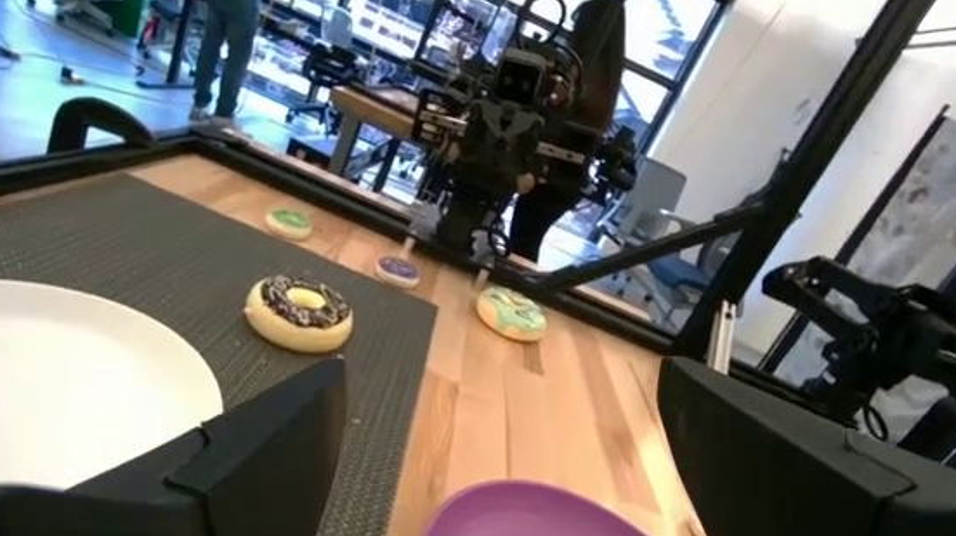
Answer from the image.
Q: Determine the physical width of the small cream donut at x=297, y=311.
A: approx. 7.8 centimeters
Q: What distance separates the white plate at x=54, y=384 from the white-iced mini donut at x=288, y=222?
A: approx. 36.0 centimeters
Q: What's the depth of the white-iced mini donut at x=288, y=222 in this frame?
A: approx. 62.7 centimeters
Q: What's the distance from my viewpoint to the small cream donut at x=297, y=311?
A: approx. 41.7 centimeters
